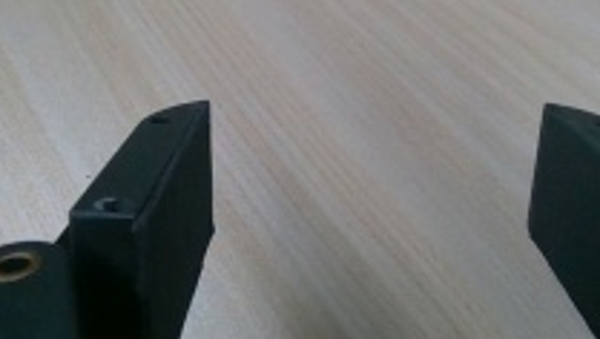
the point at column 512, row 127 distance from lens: 15.0 cm
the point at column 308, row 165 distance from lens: 15.1 cm
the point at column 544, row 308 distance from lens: 13.2 cm
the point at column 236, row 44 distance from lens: 16.8 cm
